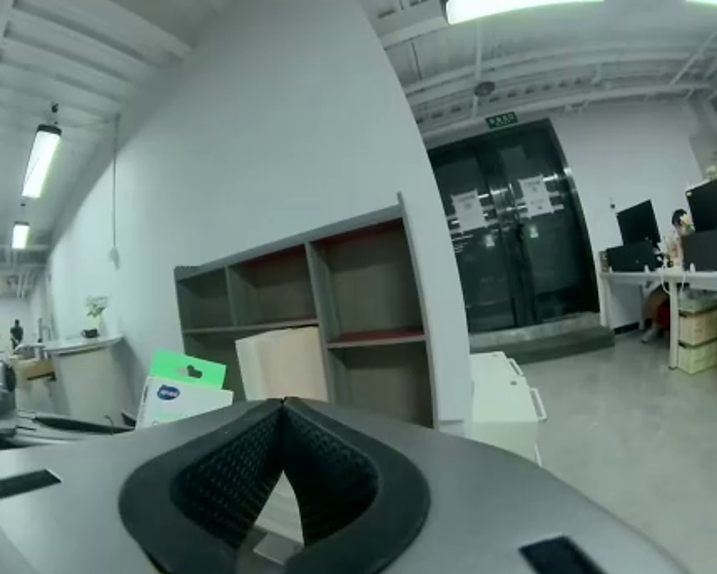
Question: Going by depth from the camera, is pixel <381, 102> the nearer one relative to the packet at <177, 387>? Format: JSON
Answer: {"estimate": false}

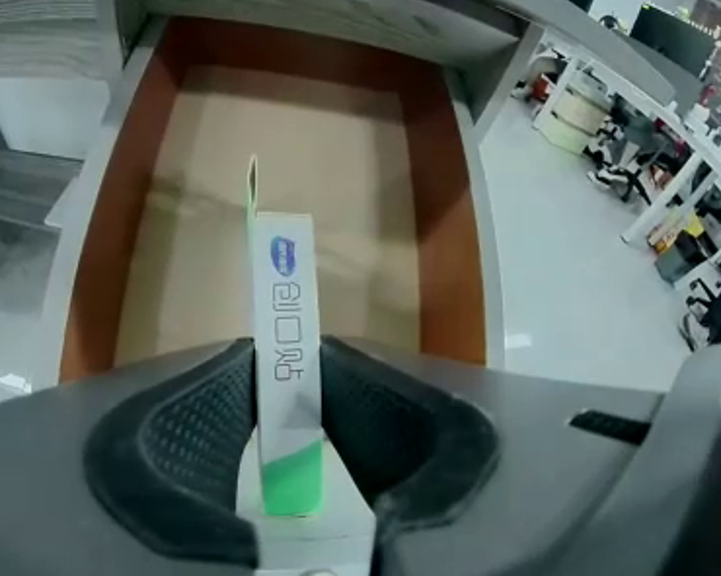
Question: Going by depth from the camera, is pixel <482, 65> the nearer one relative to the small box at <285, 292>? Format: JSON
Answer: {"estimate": false}

